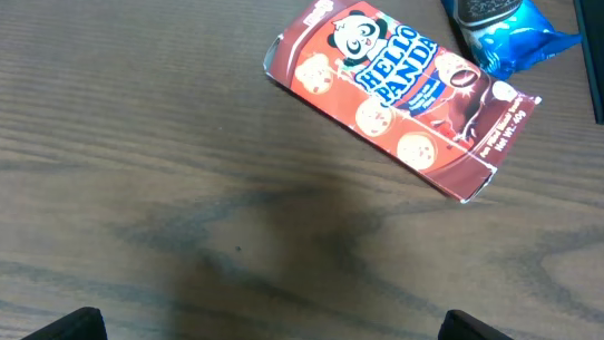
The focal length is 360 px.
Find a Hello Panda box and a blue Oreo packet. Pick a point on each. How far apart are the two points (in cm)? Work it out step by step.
Hello Panda box: at (436, 112), depth ~ 19.5 cm
Blue Oreo packet: at (513, 38), depth ~ 22.3 cm
Gap in the image plane ~ 8.1 cm
Depth gap = 22.3 - 19.5 = 2.8 cm
Distance = sqrt(gap in the image plane**2 + depth gap**2) = sqrt(8.1**2 + 2.8**2) = 8.6 cm
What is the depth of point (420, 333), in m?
0.19
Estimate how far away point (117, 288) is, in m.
0.19
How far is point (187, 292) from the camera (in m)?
0.19
